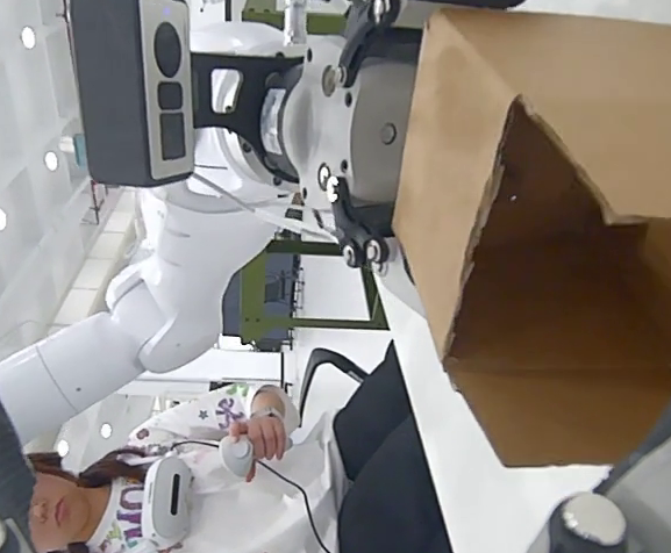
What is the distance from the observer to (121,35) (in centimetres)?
19.4

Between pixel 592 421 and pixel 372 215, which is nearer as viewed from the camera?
pixel 592 421

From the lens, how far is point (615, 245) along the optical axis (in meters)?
0.201

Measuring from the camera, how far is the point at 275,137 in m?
0.272

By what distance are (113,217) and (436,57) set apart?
24.276ft

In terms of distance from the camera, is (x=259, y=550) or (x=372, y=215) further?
(x=259, y=550)

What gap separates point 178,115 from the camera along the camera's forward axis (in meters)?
0.220

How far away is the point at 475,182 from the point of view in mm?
145

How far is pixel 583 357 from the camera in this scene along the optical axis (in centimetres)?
16.6

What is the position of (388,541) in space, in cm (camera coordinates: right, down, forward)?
(8.2, 39.7, 80.4)

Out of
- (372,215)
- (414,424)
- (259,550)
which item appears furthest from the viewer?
(259,550)

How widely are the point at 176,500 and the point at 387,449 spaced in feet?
1.292

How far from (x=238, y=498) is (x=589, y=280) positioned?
882 millimetres

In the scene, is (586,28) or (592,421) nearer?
(592,421)

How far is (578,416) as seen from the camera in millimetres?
149

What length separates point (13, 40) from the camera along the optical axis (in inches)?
235.04

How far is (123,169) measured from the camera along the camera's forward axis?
210 mm

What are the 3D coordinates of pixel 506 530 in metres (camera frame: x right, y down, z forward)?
(0.099, 0.144, 0.307)

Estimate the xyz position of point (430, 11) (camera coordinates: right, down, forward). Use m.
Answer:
(0.031, -0.088, 0.195)

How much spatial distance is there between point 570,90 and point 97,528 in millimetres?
1042

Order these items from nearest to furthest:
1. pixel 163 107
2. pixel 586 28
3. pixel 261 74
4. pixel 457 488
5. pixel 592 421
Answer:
pixel 592 421, pixel 586 28, pixel 163 107, pixel 261 74, pixel 457 488

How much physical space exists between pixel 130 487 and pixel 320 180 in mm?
901

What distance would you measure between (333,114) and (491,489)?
0.238 metres
